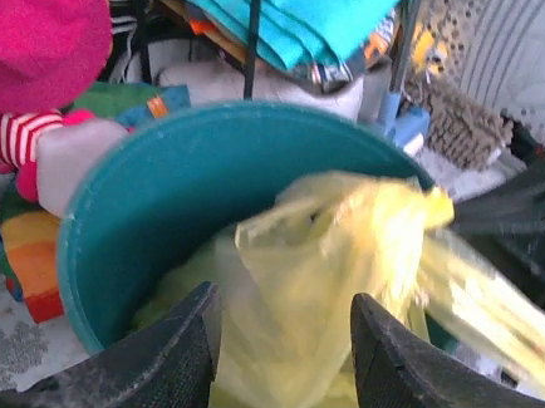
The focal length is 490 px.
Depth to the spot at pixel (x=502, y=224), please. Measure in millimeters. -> 184 millimetres
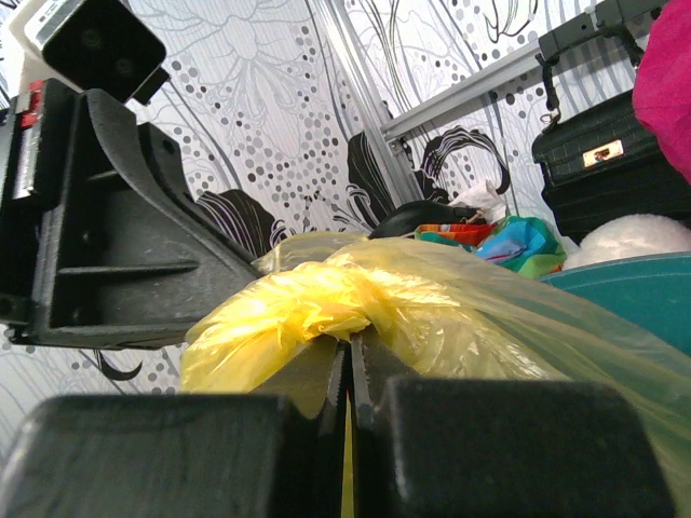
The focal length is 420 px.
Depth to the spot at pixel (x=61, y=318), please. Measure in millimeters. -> 149 millimetres
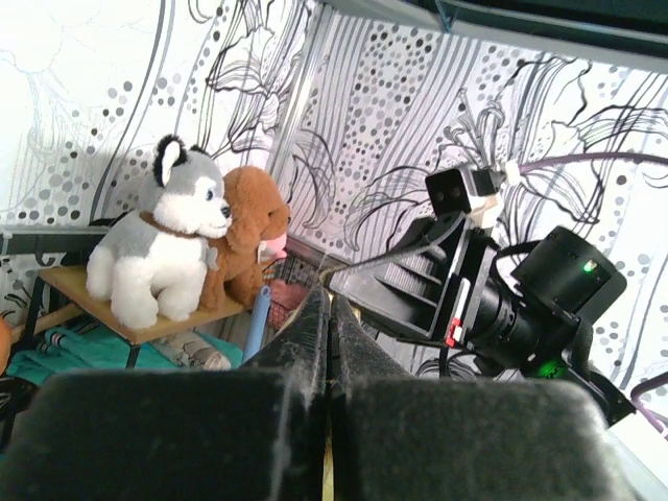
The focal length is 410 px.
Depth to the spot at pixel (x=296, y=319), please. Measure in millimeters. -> 113 millimetres
